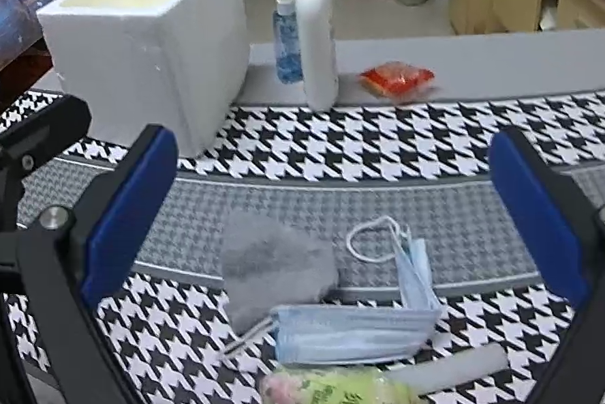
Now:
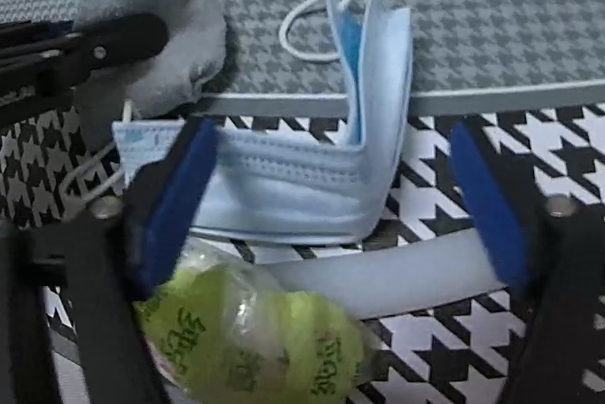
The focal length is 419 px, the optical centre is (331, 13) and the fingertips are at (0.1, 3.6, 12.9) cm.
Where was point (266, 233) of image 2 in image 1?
[361, 358]
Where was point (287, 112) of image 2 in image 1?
[361, 297]
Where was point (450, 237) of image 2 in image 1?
[461, 354]
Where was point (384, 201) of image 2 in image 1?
[426, 340]
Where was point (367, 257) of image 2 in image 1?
[416, 366]
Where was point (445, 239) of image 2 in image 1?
[458, 355]
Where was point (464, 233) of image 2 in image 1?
[468, 351]
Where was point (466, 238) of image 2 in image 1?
[470, 353]
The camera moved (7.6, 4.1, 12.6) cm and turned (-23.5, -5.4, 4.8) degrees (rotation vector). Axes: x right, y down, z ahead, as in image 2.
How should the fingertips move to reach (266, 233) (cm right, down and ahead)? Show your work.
Same point in image 1: (361, 358)
Lens distortion: too large to triangulate
Estimated depth ≈ 11.8 cm
Right of the camera ≈ -2.1 cm
Down from the camera ≈ 6.9 cm
Offset = (right, down, depth) - fingertips = (-2.1, 6.9, 11.8) - (0.1, 3.6, 12.9) = (-2.2, 3.3, -1.1) cm
Between the fingers? no
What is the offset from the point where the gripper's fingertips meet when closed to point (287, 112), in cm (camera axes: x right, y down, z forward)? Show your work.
Same point in image 1: (361, 297)
Lens distortion: too large to triangulate
Estimated depth ≈ 16.7 cm
Right of the camera = (x - centre x) * depth / focal length = (287 - 331) * 16.7 / 419 = -1.8 cm
Down from the camera = (y - centre y) * depth / focal length = (112 - 13) * 16.7 / 419 = 3.9 cm
Offset = (right, down, depth) - fingertips = (-1.8, 3.9, 16.7) - (0.1, 3.6, 12.9) = (-1.9, 0.3, 3.8) cm
Between the fingers? no
